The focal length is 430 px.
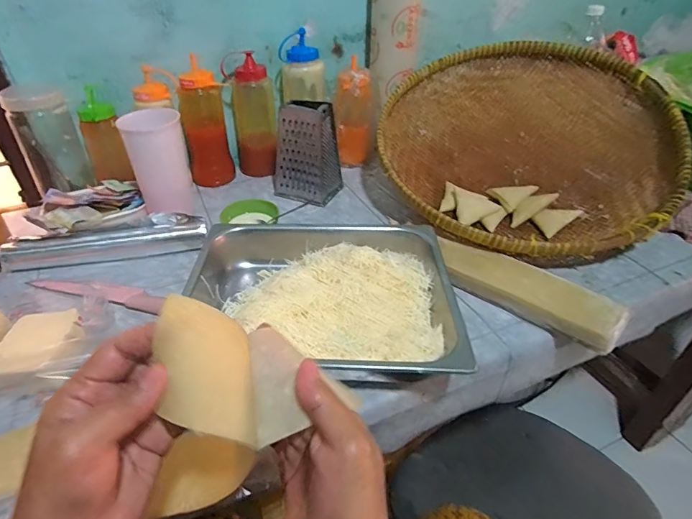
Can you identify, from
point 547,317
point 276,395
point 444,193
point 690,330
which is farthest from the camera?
point 690,330

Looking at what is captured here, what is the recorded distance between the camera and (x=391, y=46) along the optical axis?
0.826 metres

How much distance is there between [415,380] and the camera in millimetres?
472

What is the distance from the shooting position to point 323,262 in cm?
57.6

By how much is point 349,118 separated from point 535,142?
0.348m

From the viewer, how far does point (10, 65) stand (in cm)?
63.5

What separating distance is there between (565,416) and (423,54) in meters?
1.173

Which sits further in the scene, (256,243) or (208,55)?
(208,55)

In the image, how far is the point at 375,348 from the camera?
0.481 metres

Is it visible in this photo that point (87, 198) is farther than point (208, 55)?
No

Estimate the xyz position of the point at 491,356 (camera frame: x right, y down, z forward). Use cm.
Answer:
(16.6, 11.2, 51.5)

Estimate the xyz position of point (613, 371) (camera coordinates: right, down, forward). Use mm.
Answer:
(754, 319, 1305)

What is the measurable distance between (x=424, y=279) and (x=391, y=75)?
493mm

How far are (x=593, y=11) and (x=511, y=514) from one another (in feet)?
3.365

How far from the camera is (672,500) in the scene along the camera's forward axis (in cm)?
115.7

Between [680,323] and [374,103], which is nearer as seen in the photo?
[374,103]

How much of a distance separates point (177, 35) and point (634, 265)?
0.813 m

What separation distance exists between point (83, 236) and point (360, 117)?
542 mm

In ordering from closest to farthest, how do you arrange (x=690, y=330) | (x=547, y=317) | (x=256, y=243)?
(x=547, y=317), (x=256, y=243), (x=690, y=330)

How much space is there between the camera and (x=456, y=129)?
0.839m

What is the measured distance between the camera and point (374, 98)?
2.694ft

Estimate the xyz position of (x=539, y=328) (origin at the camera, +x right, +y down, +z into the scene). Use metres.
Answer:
(0.231, 0.084, 0.544)

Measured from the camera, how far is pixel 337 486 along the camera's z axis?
0.737 ft
